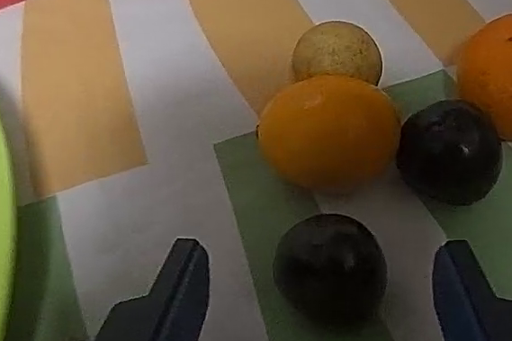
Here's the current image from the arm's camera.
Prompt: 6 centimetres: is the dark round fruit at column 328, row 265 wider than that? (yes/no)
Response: No.

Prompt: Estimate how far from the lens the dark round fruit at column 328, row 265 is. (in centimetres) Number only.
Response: 11.8

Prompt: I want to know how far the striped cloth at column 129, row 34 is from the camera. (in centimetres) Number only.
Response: 19.9

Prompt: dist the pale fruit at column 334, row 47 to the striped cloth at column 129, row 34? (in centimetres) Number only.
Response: 8.5

